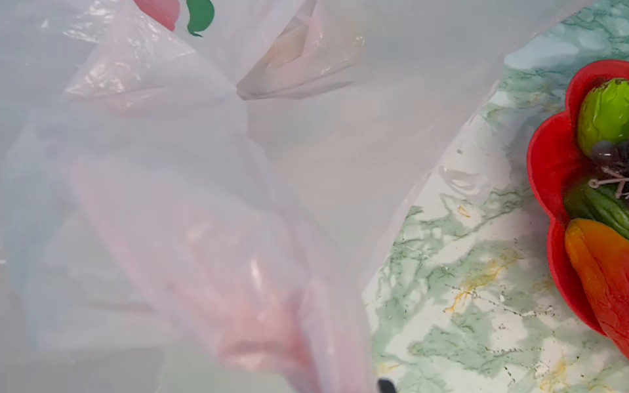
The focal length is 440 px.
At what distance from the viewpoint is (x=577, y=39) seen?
15.74 inches

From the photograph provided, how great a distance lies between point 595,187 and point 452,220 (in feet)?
0.358

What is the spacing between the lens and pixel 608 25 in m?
0.403

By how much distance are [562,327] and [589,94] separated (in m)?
0.173

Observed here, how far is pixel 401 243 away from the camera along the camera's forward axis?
0.349 meters

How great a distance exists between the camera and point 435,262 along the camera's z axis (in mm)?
344

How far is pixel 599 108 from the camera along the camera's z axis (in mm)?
315

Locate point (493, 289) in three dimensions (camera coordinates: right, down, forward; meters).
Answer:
(0.141, 0.066, 0.335)

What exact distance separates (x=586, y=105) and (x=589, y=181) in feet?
0.200

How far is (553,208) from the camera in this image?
1.056ft

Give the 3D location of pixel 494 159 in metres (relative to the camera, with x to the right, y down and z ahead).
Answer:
(0.158, -0.031, 0.366)

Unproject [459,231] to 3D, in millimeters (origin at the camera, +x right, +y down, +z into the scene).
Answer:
(119, 25, 350)

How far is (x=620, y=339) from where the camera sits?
252 mm

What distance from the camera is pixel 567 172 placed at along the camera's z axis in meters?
0.348

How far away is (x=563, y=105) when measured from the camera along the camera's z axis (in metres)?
0.379

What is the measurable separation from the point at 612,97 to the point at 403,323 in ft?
0.741
